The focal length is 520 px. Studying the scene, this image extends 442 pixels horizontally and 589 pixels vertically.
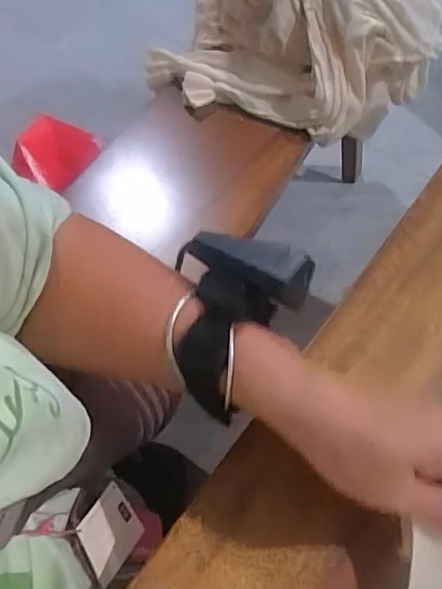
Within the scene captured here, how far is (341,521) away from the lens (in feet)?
1.014

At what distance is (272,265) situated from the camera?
0.273m

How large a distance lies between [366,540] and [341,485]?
0.073 meters

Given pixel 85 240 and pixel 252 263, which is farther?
pixel 85 240

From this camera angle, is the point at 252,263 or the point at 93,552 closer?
the point at 252,263

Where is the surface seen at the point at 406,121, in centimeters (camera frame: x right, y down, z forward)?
(50.6, -47.3, 138.3)

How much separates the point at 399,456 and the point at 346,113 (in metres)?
0.692

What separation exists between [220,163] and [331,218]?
1.762 feet

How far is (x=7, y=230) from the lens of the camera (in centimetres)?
26.1

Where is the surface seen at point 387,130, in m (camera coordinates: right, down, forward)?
(0.458, -0.453, 1.403)

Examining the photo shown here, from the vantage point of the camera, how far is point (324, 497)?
31.5 cm

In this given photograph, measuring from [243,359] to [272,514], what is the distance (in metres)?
0.104

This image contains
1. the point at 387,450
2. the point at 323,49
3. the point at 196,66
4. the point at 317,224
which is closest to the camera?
the point at 387,450

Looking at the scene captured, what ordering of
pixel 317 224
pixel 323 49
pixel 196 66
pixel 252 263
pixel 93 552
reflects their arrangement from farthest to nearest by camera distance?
pixel 317 224 → pixel 196 66 → pixel 323 49 → pixel 93 552 → pixel 252 263

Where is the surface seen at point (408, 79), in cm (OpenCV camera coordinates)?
(35.2, -40.3, 94.8)

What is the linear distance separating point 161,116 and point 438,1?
0.502 metres

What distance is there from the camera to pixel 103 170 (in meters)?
0.939

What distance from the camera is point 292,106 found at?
0.838 meters

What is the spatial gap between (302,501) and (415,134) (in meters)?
1.319

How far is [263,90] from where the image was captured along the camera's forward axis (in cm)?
86.9

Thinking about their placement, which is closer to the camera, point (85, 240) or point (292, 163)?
point (85, 240)

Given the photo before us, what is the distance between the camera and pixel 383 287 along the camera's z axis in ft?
1.239

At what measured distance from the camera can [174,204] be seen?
3.038ft
